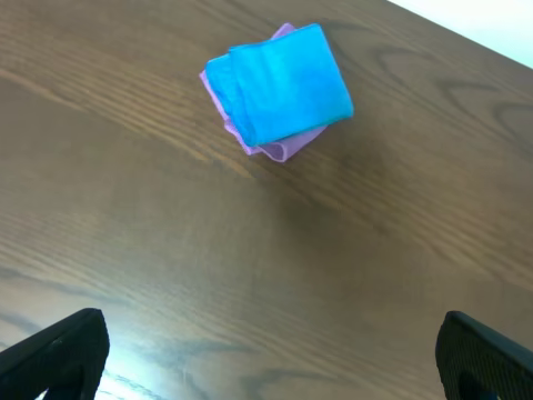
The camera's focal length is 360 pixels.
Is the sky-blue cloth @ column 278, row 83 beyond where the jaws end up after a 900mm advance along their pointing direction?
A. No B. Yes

A

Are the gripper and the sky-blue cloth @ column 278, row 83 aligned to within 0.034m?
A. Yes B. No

A

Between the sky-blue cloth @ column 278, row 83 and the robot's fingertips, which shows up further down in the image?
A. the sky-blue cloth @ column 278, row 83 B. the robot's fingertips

B

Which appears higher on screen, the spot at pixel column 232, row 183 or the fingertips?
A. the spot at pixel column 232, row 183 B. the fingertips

A

